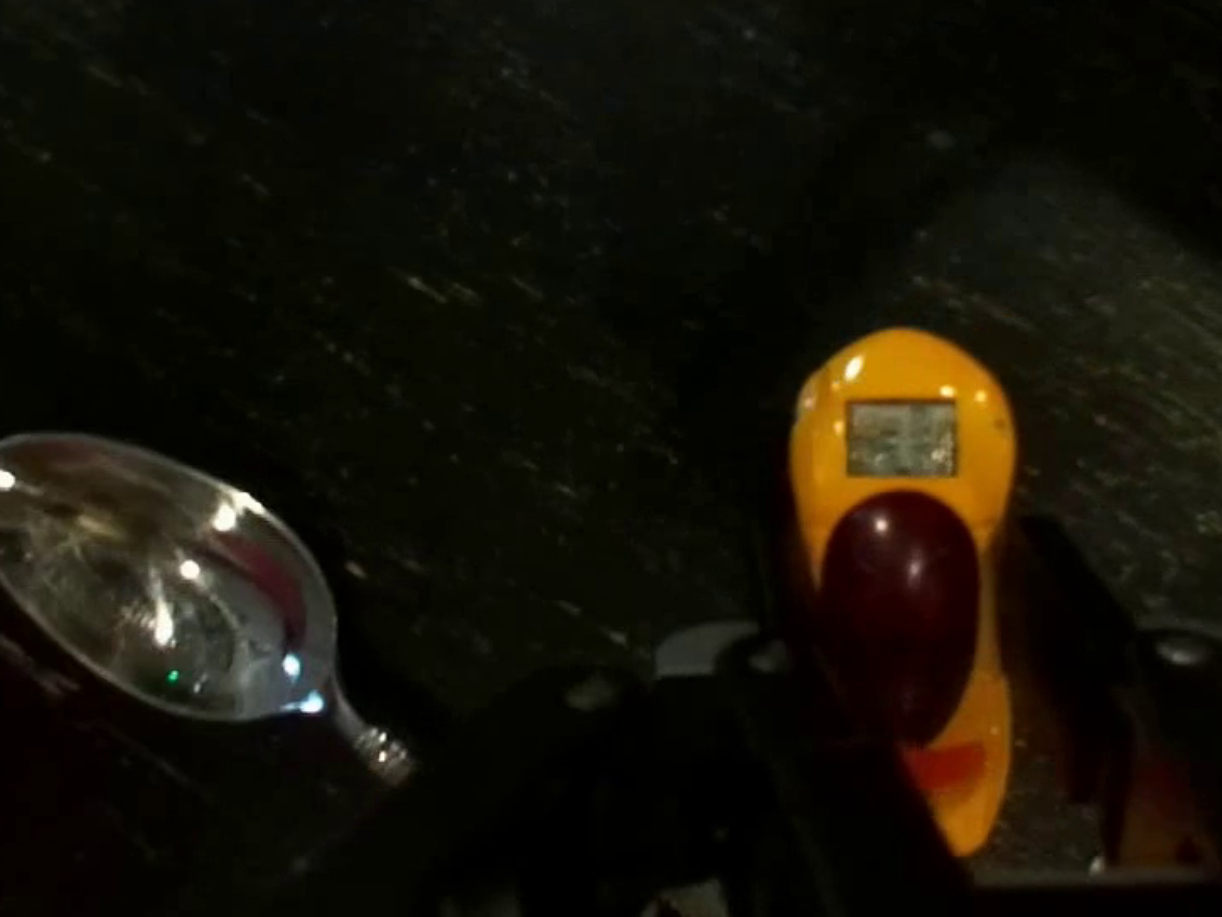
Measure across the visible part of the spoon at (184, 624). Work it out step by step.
Physical size ≈ 4.4 cm
Opposite edges: (148, 704), (247, 492)
Size in the image = √((247 − 148)² + (704 − 492)²) = 234 px
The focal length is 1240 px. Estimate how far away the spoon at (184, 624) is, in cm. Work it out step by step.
Depth = focal length × physical size / size in the image = 1240 × 4.4 / 234 = 23.3 cm
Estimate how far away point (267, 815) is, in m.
0.235
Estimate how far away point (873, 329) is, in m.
0.209
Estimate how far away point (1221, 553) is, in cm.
20.4
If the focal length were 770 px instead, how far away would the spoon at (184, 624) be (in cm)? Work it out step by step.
Depth = focal length × physical size / size in the image = 770 × 4.4 / 234 = 14.5 cm
